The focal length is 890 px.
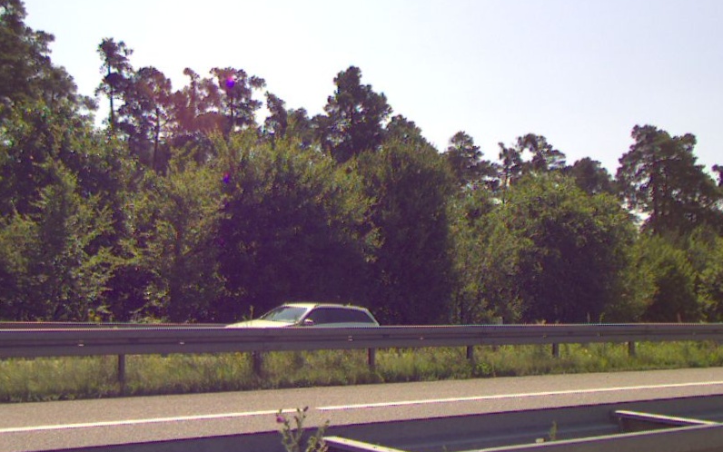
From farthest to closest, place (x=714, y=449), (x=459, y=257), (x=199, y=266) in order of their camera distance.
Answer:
(x=459, y=257) > (x=199, y=266) > (x=714, y=449)

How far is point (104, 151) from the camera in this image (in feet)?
123

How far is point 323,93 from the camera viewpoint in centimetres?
6821

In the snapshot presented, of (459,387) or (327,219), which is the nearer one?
(459,387)

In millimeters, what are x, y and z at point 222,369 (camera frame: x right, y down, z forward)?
(-1722, 1721, 10929)

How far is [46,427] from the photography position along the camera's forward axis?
746cm

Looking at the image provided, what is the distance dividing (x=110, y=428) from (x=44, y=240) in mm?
22529

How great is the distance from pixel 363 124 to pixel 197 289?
37.4m

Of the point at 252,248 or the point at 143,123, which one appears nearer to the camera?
the point at 252,248

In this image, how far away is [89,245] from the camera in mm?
34062

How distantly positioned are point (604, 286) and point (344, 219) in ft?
63.8

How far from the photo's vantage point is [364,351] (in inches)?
515

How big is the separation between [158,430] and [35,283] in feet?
70.4

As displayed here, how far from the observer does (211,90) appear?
6246 centimetres

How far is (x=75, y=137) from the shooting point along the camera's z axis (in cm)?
3550

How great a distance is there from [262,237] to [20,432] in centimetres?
2452

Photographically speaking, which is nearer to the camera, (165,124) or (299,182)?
(299,182)

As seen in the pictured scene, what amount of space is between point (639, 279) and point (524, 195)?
32.0 ft

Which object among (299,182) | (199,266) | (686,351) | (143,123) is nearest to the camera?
(686,351)

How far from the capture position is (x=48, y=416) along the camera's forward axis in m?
8.02

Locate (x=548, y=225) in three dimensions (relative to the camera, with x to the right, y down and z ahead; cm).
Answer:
(877, 5, 4513)

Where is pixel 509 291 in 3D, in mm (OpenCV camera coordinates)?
(7220, 3235, 46514)

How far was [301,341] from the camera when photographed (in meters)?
12.0
